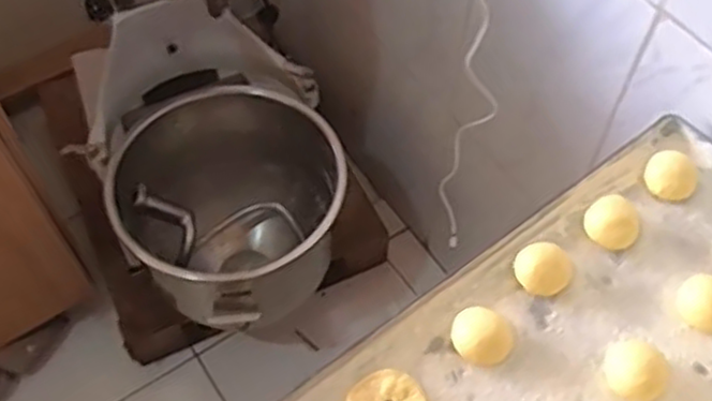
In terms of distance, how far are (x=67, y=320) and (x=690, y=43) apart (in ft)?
3.571

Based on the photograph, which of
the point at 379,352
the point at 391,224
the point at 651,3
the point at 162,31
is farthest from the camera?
the point at 391,224

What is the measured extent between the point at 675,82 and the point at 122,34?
2.804 ft

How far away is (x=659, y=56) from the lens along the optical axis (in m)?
0.756

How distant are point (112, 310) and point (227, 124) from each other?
41.1 centimetres

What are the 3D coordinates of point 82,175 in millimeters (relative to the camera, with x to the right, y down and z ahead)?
(-549, -51, 1542)

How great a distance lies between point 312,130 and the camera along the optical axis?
130.3cm

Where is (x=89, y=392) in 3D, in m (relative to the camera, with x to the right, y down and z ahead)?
(-0.463, 0.335, 1.336)

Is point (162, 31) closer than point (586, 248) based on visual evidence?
No

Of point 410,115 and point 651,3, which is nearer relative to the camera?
point 651,3

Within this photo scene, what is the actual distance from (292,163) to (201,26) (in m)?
0.272

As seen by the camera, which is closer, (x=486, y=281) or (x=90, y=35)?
(x=486, y=281)

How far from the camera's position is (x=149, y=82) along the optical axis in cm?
131.5

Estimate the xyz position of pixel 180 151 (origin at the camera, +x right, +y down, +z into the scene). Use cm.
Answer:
(-28.5, -7.9, 125.4)

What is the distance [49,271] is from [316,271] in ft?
1.452

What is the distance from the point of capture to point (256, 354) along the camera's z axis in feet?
4.573

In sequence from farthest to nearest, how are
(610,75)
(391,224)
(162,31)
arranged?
1. (391,224)
2. (162,31)
3. (610,75)

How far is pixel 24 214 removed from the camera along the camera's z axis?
115.3cm

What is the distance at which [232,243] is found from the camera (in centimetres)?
136.5

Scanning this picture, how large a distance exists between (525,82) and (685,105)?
0.829 feet

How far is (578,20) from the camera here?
0.830 metres

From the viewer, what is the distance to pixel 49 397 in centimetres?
132.4

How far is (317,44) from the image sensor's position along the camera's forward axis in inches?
68.68
